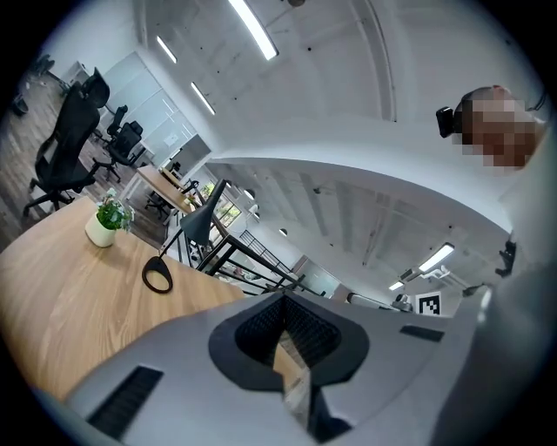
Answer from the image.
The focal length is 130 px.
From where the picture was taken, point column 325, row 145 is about 4.8 feet away.
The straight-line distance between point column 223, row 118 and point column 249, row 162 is 10.8 feet.
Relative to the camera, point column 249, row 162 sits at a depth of 8.0 feet.
